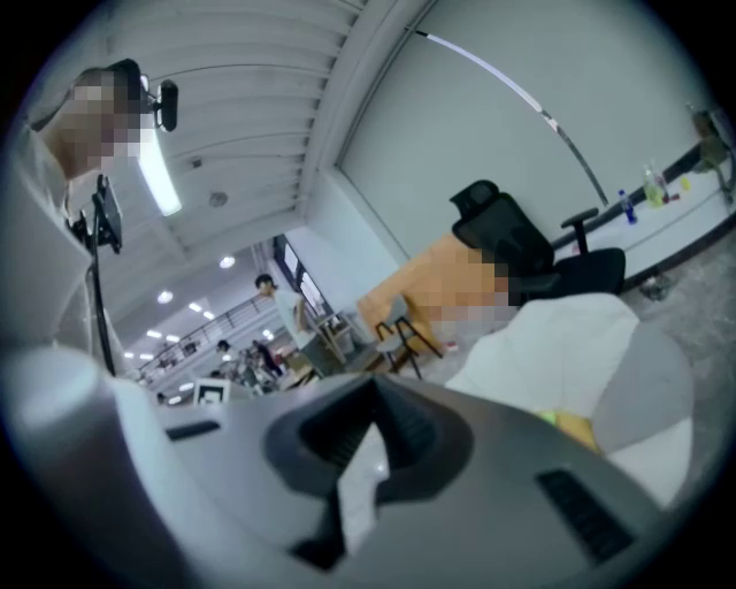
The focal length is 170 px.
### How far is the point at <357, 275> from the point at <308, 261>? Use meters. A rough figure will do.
Roughly 1.49 meters.

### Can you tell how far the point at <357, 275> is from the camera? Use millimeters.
Roughly 2310 millimeters.

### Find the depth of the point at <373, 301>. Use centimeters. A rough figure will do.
Roughly 223 centimeters.

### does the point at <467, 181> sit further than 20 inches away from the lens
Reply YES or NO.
YES.

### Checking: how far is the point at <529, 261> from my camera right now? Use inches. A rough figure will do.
Roughly 28 inches.

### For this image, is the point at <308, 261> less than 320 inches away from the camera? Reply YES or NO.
YES.

